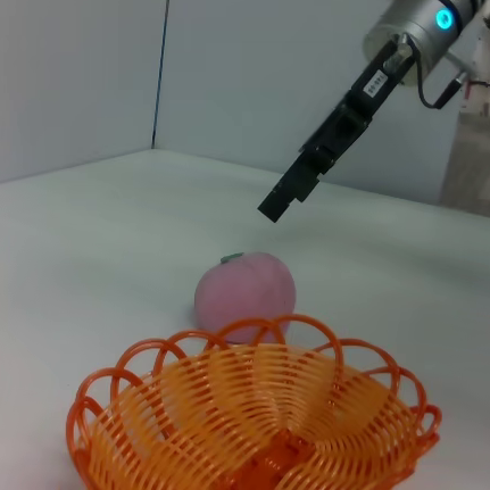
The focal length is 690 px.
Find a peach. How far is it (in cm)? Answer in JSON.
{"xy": [245, 293], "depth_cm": 39.0}
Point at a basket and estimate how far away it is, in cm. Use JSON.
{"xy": [257, 422], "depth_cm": 31.8}
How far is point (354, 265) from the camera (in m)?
0.561
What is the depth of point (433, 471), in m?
0.310
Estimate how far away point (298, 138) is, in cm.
83.1
